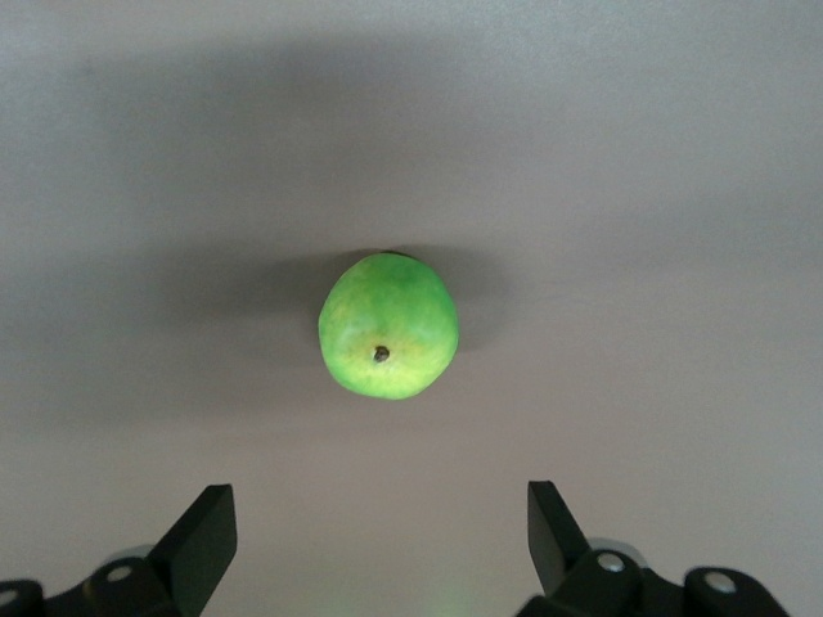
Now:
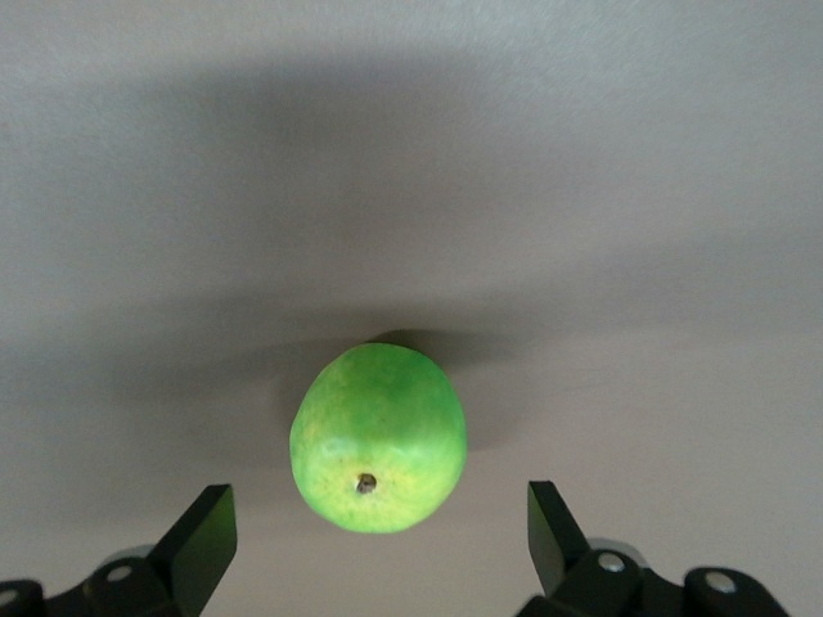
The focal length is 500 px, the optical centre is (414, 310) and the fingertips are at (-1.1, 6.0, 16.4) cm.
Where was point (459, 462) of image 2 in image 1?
[453, 341]
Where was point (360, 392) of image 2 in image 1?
[377, 283]
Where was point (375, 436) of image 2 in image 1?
[390, 314]
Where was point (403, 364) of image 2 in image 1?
[409, 267]
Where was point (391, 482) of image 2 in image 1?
[401, 351]
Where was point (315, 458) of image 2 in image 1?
[343, 332]
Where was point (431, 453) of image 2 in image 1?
[433, 329]
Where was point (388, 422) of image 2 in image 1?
[400, 304]
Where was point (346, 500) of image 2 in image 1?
[365, 367]
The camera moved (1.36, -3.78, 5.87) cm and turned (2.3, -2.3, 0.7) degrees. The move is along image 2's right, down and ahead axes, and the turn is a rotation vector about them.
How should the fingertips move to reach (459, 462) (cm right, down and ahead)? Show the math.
In image 1: (453, 341)
Lens distortion: small
Without the rotation = (453, 341) rotated by (-2.3, 2.3, -0.7) degrees = (474, 361)
Shift in y = 361 - 462 = -101 px
Pixels from centre = 361 - 310 = 51 px
Depth = (focal length × move down - pixels from centre × move ahead) / shift = (500 × (-3.78) - 51 × 5.87) / (-101) = (-1890 - 299.37) / (-101) = -2189.37 / (-101) = 21.7 cm
Right of the camera = (x - centre x) × depth / focal length = (459 - 414) × 21.7 / 500 = 2.0 cm
Down from the camera = (y - centre y) × depth / focal length = (462 - 310) × 21.7 / 500 = 6.6 cm
From the fingertips = (right, down, depth) - fingertips = (2.0, 6.6, 21.7) - (-1.1, 6.0, 16.4) = (3.1, 0.6, 5.3) cm
Between the fingers? no
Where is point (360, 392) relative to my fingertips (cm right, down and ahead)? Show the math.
In image 1: (377, 283)
Lens distortion: small
Without the rotation = (377, 283) rotated by (-2.3, 2.3, -0.7) degrees = (397, 303)
Shift in y = 303 - 392 = -89 px
Pixels from centre = 303 - 310 = -7 px
Depth = (focal length × move down - pixels from centre × move ahead) / shift = (500 × (-3.78) - (-7) × 5.87) / (-89) = (-1890 - (-41.09)) / (-89) = -1848.91 / (-89) = 20.8 cm
Right of the camera = (x - centre x) × depth / focal length = (360 - 414) × 20.8 / 500 = -2.2 cm
Down from the camera = (y - centre y) × depth / focal length = (392 - 310) × 20.8 / 500 = 3.4 cm
From the fingertips = (right, down, depth) - fingertips = (-2.2, 3.4, 20.8) - (-1.1, 6.0, 16.4) = (-1.1, -2.6, 4.4) cm
Between the fingers? no
